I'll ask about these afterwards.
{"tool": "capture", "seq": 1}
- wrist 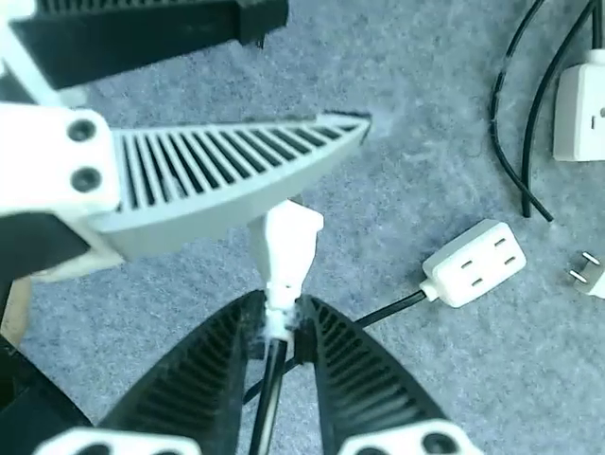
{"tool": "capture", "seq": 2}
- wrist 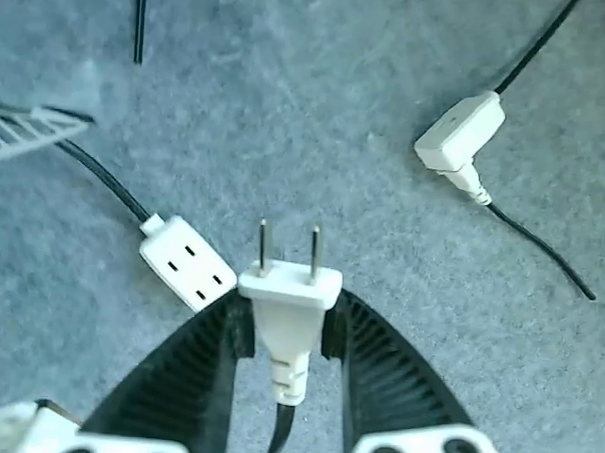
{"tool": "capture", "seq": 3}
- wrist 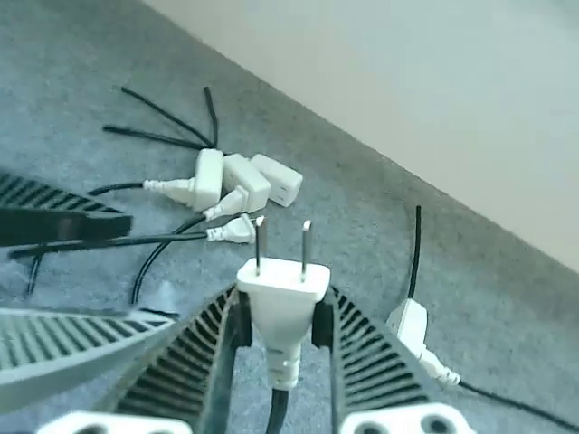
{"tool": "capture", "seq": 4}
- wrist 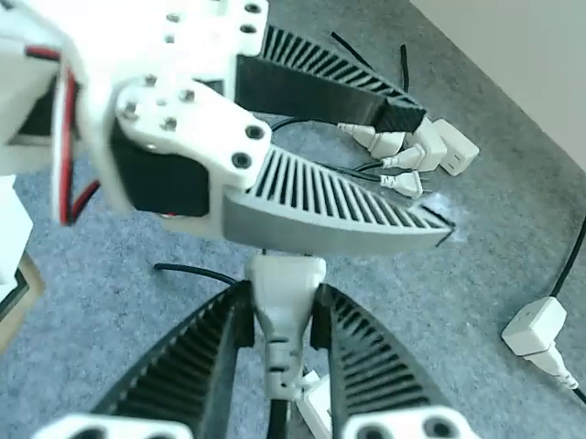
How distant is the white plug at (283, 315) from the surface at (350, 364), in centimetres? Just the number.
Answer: 3.2
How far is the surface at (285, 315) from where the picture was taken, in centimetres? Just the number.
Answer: 12.0
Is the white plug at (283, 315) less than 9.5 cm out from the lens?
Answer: No.
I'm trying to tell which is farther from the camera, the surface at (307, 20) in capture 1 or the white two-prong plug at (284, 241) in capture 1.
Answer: surface at (307, 20) in capture 1
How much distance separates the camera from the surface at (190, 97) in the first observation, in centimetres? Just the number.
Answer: 21.7
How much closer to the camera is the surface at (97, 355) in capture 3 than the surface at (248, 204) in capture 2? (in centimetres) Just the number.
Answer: 14.6
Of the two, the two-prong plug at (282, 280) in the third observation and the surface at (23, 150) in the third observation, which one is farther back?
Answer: surface at (23, 150) in the third observation
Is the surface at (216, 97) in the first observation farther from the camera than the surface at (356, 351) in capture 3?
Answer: Yes.
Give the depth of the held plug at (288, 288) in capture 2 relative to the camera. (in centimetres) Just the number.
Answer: 11.8
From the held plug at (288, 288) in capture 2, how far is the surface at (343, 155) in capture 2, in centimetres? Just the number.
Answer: 16.0
